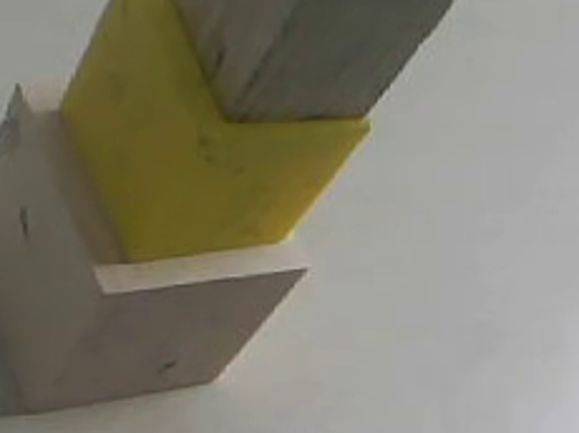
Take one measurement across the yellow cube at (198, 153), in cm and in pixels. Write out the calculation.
Actual size ≈ 8.2 cm
Opposite edges: (79, 66), (294, 223)
Size in the image = √((294 − 79)² + (223 − 66)²) = 266 px
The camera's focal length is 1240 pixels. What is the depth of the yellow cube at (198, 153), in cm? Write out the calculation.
Depth = focal length × actual size ÷ size in the image = 1240 × 8.2 ÷ 266 = 38.2 cm
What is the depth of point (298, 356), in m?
0.50
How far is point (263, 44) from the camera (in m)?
0.32
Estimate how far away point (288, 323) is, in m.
0.50
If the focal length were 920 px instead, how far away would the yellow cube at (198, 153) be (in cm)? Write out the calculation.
Depth = focal length × actual size ÷ size in the image = 920 × 8.2 ÷ 266 = 28.4 cm
